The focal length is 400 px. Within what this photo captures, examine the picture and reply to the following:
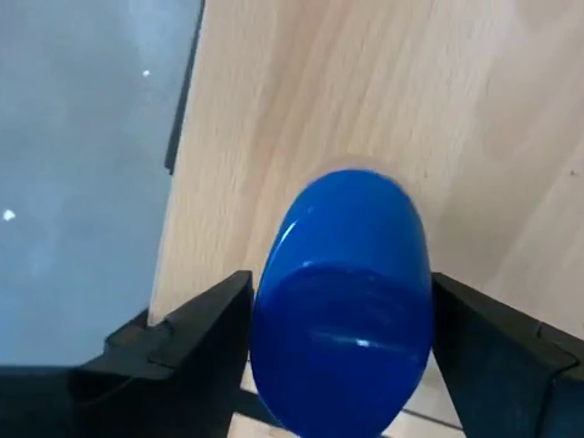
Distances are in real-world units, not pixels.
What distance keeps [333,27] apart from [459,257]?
103mm

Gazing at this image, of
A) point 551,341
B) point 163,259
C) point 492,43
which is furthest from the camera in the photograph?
point 163,259

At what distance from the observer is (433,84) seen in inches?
5.82

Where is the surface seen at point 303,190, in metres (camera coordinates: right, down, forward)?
(0.005, -0.011, 0.156)

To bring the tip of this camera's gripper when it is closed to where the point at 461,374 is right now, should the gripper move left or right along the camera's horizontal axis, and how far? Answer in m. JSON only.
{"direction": "right", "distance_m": 0.022}

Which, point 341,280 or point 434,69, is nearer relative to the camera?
point 341,280

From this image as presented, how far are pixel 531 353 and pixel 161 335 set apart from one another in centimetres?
6.2

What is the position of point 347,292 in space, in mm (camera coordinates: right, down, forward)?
(12, 16, 83)

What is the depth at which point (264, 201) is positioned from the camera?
0.549 feet

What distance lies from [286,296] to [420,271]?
33 millimetres

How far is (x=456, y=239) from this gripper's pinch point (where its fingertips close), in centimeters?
7.1

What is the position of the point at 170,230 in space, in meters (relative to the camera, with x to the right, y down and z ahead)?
(-0.054, 0.005, 0.181)

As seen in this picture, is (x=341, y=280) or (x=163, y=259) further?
(x=163, y=259)

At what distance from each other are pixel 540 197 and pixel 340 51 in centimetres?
9.6

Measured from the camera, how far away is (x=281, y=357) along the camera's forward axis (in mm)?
87

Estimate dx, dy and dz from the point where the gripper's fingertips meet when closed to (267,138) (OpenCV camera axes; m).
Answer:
(-0.025, -0.053, 0.054)

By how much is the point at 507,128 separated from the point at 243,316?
122 millimetres

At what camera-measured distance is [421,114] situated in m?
0.151

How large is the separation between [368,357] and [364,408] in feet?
0.043

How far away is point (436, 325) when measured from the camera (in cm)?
9.4

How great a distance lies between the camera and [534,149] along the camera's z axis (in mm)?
145

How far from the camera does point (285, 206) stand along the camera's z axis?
0.165m

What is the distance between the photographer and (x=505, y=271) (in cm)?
15.4

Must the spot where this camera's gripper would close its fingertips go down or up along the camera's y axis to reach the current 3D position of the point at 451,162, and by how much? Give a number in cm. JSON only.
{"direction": "up", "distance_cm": 4.2}

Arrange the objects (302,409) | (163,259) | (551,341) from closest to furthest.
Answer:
(551,341), (302,409), (163,259)

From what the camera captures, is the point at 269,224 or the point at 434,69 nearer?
the point at 434,69

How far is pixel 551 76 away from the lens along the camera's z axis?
13.9cm
